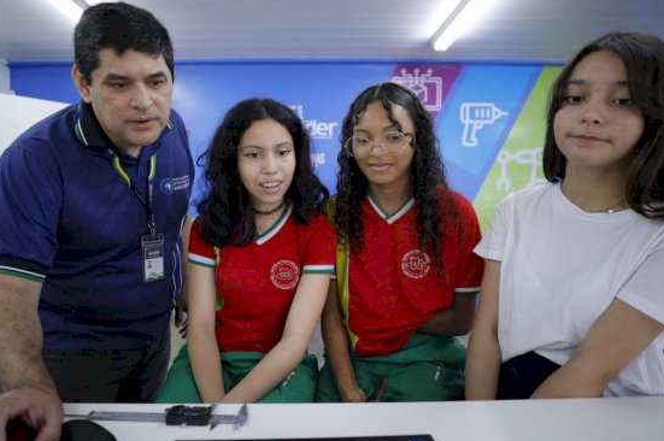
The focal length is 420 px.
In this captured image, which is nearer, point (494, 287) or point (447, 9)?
point (494, 287)

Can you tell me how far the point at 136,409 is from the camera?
2.38ft

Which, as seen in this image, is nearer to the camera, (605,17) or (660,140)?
(660,140)

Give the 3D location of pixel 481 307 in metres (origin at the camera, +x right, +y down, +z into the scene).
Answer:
(0.40, 0.24, 1.16)

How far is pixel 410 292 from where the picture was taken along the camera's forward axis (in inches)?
53.3

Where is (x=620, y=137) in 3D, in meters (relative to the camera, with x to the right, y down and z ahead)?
(0.61, -0.18, 0.93)

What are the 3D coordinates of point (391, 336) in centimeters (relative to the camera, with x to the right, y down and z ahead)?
(18, 37, 134)

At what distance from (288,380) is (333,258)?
1.27ft

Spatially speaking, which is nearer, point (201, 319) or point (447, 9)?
point (201, 319)

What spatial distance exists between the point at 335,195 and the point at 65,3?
9.24ft

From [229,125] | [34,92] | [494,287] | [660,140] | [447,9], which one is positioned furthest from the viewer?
[34,92]

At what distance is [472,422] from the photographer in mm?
706

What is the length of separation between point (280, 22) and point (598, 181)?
3.13 meters

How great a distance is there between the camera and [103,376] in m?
1.38

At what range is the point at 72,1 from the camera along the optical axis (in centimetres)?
297

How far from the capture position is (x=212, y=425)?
68 centimetres

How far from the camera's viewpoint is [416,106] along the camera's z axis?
1.42 meters

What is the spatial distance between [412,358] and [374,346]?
0.12 m

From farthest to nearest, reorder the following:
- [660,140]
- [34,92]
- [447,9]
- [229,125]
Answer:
1. [34,92]
2. [447,9]
3. [229,125]
4. [660,140]

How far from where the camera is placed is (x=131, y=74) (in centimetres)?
119

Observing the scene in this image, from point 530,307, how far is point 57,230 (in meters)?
1.35

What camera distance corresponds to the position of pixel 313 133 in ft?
15.0

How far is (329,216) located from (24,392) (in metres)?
1.01
